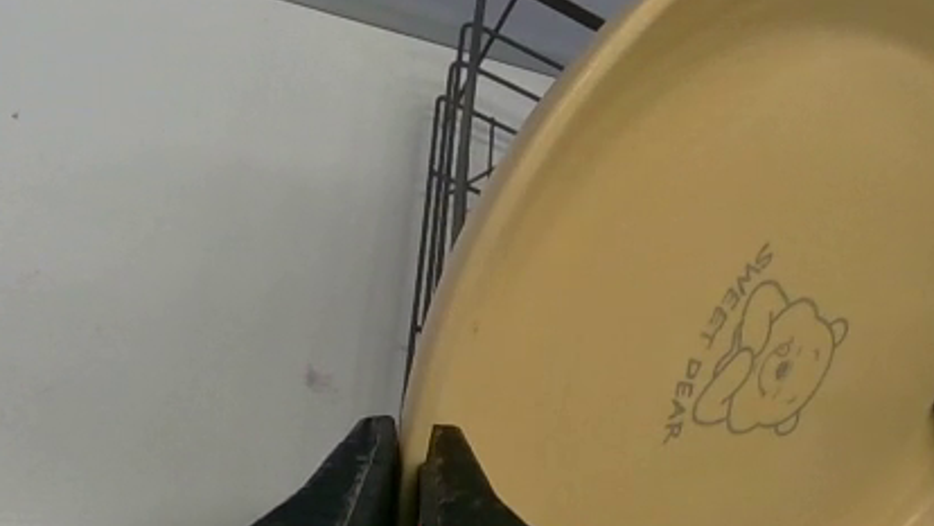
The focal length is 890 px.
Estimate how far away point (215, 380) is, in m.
0.44
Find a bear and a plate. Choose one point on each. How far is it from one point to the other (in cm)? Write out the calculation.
Bear: pixel (777, 360), depth ≈ 19.5 cm
Plate: pixel (856, 168), depth ≈ 18.2 cm
Difference across the image ≈ 4.2 cm
Depth difference = 19.5 − 18.2 = 1.3 cm
Total distance = √(difference across the image² + depth difference²) = √(4.2² + 1.3²) = 4.4 cm
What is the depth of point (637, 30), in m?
0.13
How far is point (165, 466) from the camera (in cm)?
40.9
